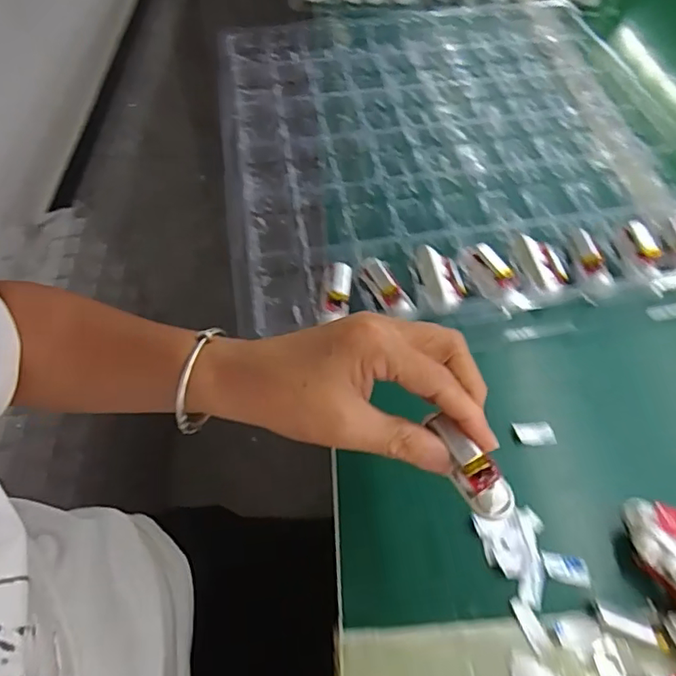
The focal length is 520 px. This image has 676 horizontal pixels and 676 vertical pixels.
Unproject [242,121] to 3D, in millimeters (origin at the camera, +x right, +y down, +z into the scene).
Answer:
(-108, -246, 547)

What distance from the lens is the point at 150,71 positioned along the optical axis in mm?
1563

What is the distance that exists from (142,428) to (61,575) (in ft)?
2.637

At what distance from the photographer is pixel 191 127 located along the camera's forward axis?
153.7 centimetres

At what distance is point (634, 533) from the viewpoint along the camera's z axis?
33.8cm

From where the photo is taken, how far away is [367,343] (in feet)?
0.885

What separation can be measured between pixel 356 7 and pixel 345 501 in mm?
667

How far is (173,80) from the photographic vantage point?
1.535m

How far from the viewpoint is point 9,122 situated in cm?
106.6

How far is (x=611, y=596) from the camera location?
347 millimetres

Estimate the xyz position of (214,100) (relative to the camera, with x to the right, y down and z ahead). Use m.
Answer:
(-0.395, -0.757, 1.529)

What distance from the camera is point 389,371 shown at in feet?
0.891

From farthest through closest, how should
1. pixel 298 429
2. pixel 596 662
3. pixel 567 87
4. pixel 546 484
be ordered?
pixel 567 87 → pixel 546 484 → pixel 596 662 → pixel 298 429

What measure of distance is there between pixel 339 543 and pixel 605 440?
198 millimetres

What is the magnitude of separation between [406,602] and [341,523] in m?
0.055

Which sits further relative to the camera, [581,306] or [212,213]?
[212,213]

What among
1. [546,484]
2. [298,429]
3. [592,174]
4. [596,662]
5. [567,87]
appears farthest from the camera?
[567,87]

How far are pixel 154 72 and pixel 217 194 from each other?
50.0 centimetres

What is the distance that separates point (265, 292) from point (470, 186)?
0.225 metres

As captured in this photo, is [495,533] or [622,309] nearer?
[495,533]

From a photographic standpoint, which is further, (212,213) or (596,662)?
(212,213)

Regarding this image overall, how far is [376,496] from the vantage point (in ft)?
1.146

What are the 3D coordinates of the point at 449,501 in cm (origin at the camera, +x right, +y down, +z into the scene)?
(7.0, 9.9, 35.6)
